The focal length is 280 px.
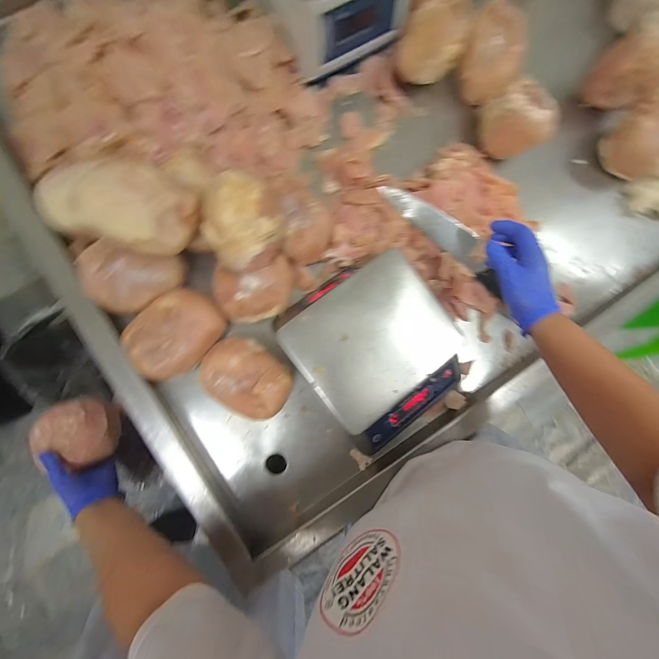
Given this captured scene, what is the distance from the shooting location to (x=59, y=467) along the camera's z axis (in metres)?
0.47

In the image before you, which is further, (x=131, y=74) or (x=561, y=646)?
(x=131, y=74)

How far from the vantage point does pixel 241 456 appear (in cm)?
73.8

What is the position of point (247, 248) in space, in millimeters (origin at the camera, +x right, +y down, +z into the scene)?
(-111, -109, 384)

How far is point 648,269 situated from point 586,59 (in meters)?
0.62

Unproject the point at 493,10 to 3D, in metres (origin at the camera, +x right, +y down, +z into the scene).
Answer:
(0.299, -0.581, 0.517)

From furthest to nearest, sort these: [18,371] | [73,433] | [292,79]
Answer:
[18,371] > [292,79] > [73,433]

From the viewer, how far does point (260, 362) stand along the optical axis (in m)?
0.42

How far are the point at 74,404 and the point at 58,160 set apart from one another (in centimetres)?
39.6

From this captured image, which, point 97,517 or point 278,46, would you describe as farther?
point 278,46

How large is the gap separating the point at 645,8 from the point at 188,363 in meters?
1.24

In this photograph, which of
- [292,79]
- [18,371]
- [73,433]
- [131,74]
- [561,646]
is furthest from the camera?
[18,371]

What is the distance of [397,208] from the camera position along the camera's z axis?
1.697 feet

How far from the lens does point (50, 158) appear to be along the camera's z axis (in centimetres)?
44.0

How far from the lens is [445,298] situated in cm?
52.8

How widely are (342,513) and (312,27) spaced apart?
79.2 cm

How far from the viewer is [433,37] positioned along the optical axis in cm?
50.3

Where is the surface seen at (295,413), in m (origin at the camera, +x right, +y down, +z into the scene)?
(-0.061, 0.148, 0.498)

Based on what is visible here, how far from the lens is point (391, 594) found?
21.3 cm

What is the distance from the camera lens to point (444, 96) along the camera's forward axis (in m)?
0.58

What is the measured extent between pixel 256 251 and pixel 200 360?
195 mm

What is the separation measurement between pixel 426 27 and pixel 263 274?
20.66 inches
